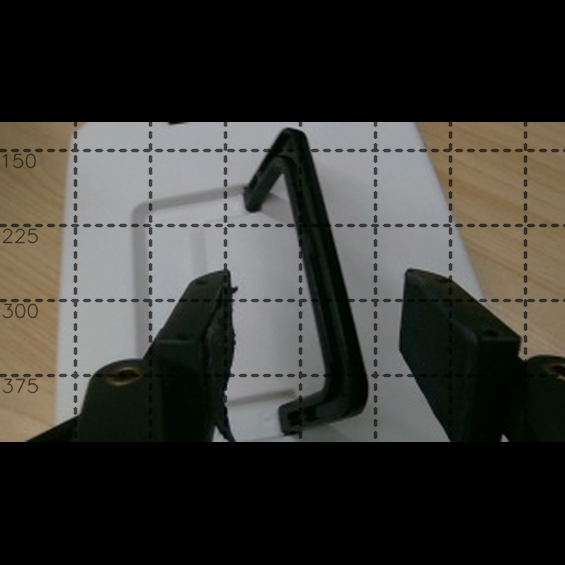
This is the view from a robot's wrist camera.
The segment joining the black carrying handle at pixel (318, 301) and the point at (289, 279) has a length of 4.9 cm.
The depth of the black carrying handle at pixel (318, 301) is 12.8 cm.
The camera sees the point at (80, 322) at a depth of 16.7 cm.
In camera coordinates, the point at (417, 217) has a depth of 18.3 cm.
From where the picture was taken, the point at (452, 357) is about 7.7 cm away.
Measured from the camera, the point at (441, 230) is 18.0 cm away.
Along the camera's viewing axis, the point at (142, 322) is 16.9 cm out.
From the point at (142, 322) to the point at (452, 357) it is 12.9 cm.
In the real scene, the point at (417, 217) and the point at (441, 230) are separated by 1.2 cm, point to point.
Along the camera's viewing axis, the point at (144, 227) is 18.8 cm out.
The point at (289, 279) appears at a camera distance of 17.6 cm.
